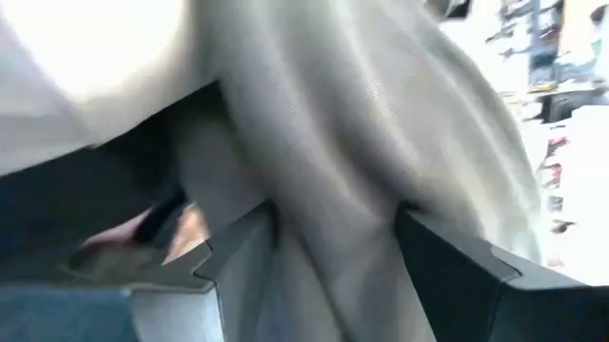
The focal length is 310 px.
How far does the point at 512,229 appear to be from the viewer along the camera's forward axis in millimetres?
112

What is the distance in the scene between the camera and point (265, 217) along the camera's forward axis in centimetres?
9.5

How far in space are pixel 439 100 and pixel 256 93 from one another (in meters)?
0.063

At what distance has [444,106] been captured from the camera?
107 mm

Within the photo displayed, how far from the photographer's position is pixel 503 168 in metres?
0.110

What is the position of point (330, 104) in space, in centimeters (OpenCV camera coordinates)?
(0.9, -2.2, 10.2)

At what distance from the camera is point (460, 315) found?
6.9 cm

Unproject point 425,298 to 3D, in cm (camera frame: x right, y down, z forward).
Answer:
(3.4, 3.6, 8.5)

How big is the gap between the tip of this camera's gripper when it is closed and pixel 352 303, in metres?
0.029

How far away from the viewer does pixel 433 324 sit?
0.082 meters

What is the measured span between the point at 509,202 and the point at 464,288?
6.1 centimetres

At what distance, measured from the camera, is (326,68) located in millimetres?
99

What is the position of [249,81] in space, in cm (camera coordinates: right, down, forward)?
(-1.8, -2.9, 10.1)

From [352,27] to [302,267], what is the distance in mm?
83

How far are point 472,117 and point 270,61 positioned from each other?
2.86 inches

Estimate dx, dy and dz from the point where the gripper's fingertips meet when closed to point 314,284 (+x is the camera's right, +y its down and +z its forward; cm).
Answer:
(-0.7, 2.2, 0.0)

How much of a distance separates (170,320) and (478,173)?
105 millimetres

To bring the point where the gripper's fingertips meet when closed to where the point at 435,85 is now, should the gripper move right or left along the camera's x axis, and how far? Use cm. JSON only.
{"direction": "right", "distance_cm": 3.5}

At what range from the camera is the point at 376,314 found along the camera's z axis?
4.30 inches

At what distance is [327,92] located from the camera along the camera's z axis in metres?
0.101

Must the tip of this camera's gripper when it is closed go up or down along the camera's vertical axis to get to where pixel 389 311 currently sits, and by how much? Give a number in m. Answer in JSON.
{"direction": "down", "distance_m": 0.031}

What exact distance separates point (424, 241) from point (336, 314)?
47 millimetres
